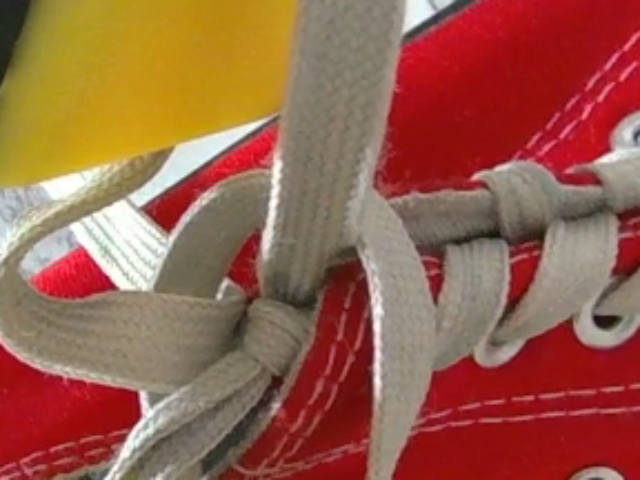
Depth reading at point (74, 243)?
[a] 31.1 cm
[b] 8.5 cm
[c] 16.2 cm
c
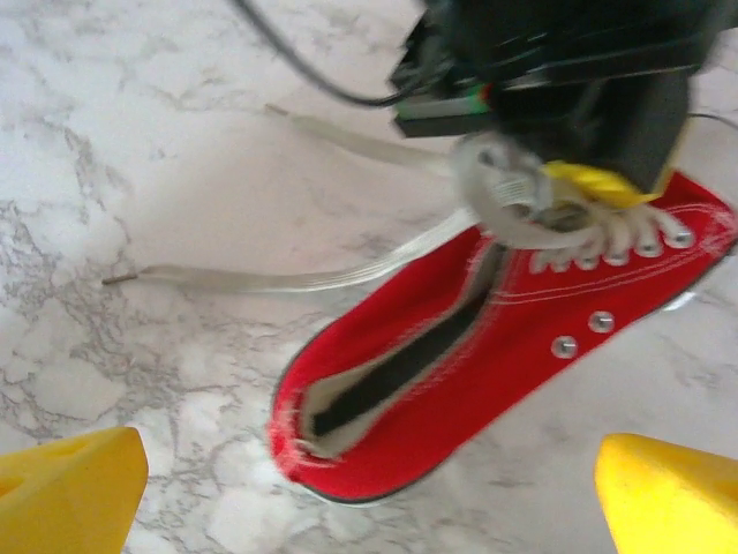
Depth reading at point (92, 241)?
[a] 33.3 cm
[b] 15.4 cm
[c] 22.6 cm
c
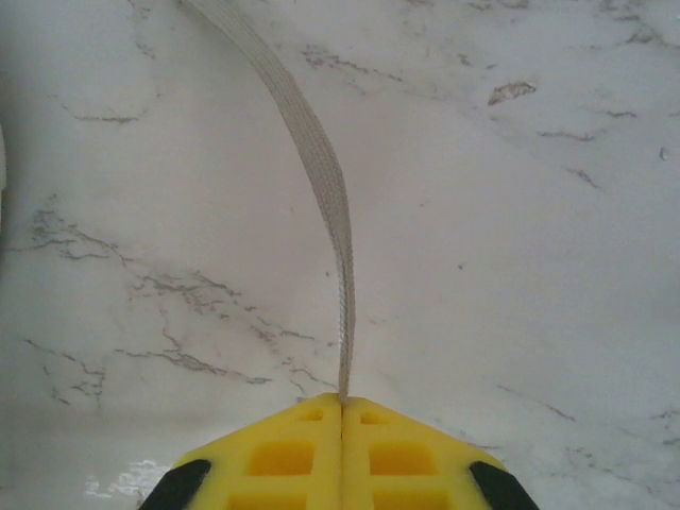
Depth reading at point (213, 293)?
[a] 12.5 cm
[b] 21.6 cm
a
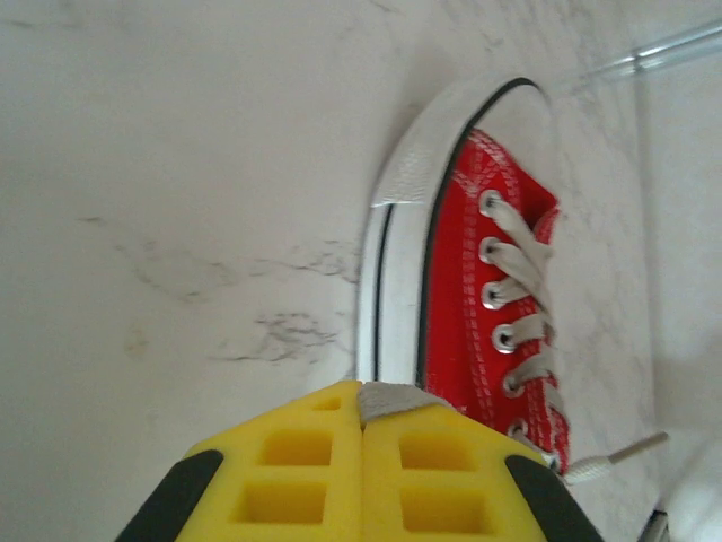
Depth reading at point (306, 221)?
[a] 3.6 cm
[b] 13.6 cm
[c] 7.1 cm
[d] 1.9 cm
b
